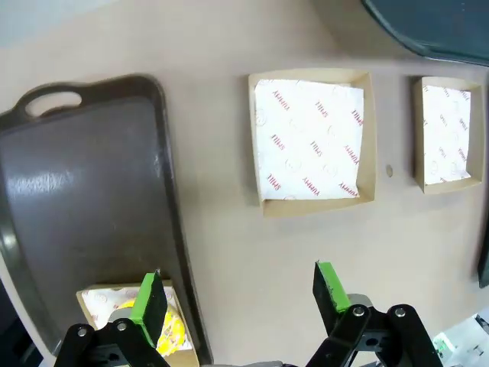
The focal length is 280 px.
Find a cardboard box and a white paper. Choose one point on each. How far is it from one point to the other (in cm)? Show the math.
Cardboard box: at (345, 76), depth: about 27.3 cm
White paper: at (309, 122), depth: about 29.3 cm
Gap in the image plane: about 6.3 cm
Depth gap = 29.3 - 27.3 = 2.0 cm
Straight-line distance = sqrt(gap in the image plane^2 + depth gap^2) = sqrt(6.3^2 + 2.0^2) = 6.6 cm
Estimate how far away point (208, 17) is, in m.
0.260
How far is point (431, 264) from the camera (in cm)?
35.4
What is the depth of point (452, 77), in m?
0.291
